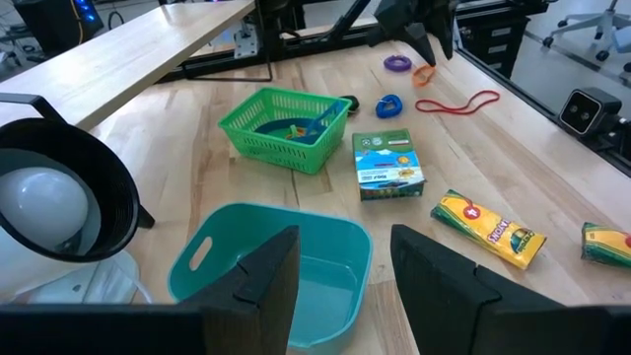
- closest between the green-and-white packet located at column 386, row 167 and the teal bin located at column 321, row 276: The teal bin.
